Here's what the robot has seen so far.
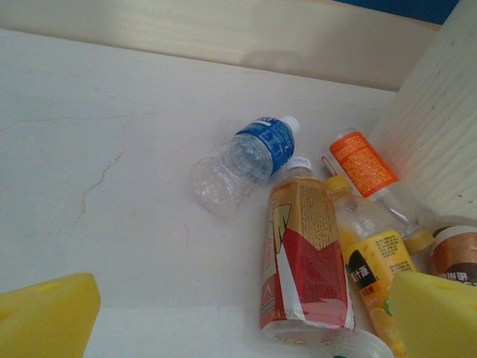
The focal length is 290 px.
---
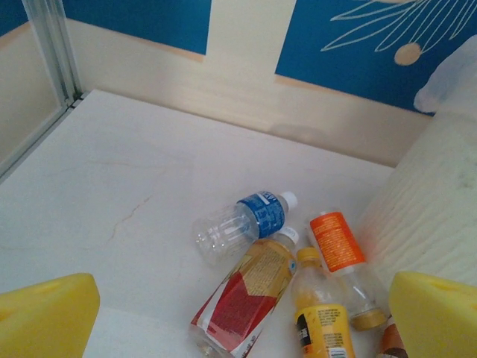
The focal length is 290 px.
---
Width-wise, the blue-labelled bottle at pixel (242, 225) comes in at 5.7cm.
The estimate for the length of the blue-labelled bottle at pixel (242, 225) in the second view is 16.1cm.
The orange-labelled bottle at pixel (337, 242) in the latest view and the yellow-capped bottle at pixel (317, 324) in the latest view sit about 11.3cm from each other.
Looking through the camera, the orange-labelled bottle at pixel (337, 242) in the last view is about 38.9cm away.
